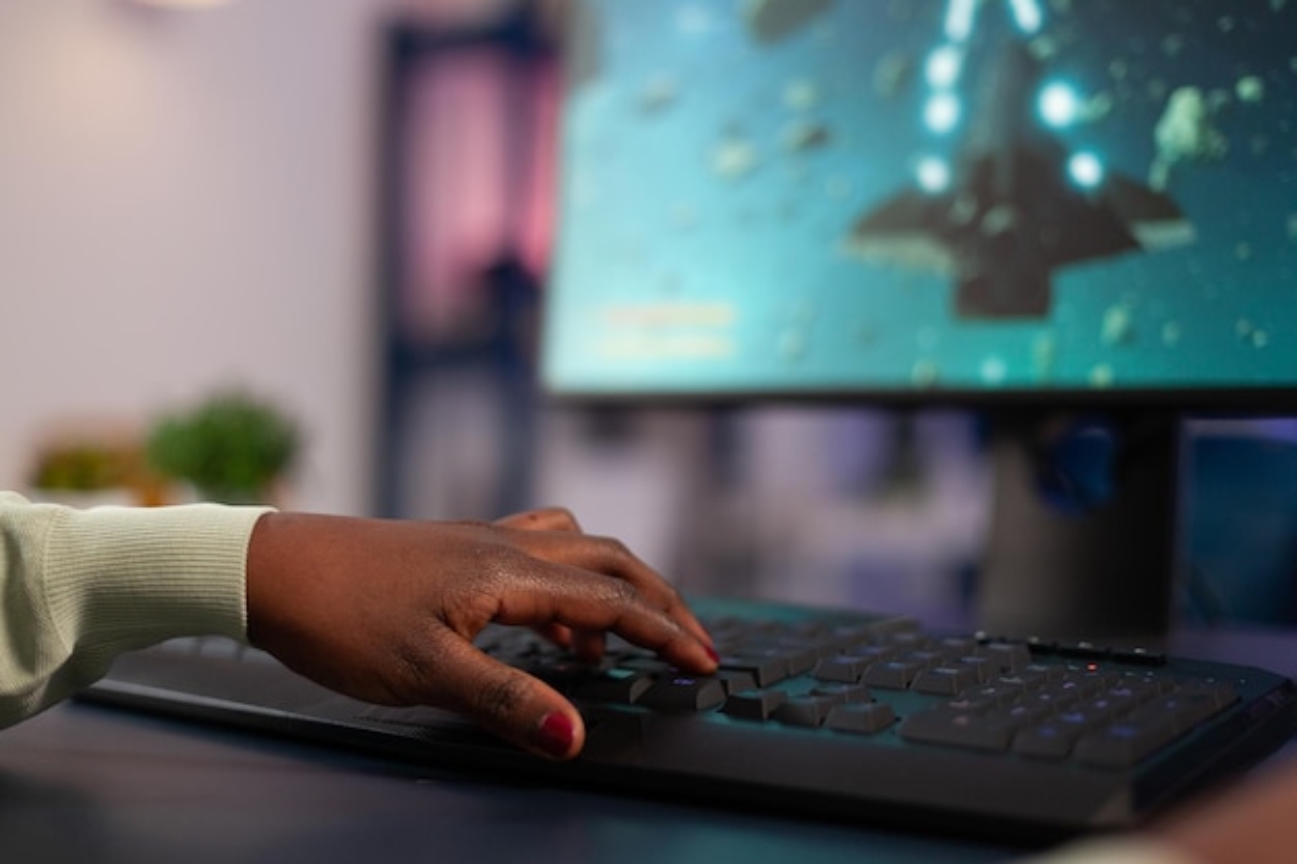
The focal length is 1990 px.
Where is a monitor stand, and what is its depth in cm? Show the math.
Position in the image: (1084, 527)
Edges: (1063, 639), (1103, 417)
Apparent span = √((1103 − 1063)² + (639 − 417)²) = 226 px
Physical span ≈ 15.2 cm
Depth = focal length × physical span / apparent span = 1990 × 15.2 / 226 = 133.8 cm
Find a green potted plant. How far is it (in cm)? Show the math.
Position in the image: (226, 448)
Edges: (146, 446), (297, 448)
Apparent span = √((297 − 146)² + (448 − 446)²) = 151 px
Physical span ≈ 14.5 cm
Depth = focal length × physical span / apparent span = 1990 × 14.5 / 151 = 191.1 cm
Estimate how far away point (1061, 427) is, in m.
1.380
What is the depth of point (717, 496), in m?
1.934
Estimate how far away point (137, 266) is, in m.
2.476
